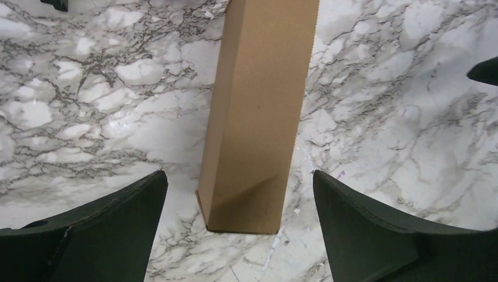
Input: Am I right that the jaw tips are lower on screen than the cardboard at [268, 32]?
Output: Yes.
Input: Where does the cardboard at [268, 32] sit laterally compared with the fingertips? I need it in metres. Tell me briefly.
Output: For the cardboard: 0.019 m to the right.
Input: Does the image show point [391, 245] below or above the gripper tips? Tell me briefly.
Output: In the image, point [391, 245] is below the gripper tips.
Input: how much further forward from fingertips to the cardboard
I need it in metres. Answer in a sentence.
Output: I'd say 0.074 m.
